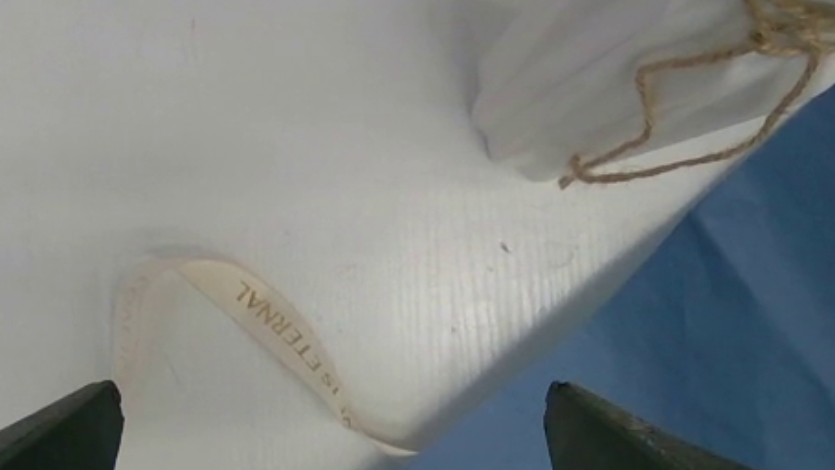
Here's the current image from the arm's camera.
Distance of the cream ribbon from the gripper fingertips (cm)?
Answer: approx. 22.8cm
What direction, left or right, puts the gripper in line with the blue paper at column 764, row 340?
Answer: right
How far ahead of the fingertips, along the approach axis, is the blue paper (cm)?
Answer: approx. 15.2cm
